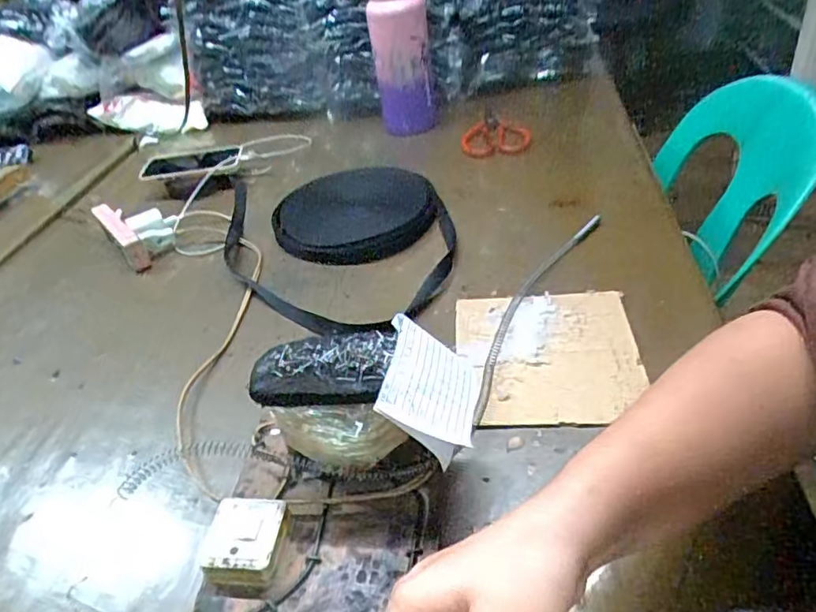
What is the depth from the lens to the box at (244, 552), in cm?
35.5
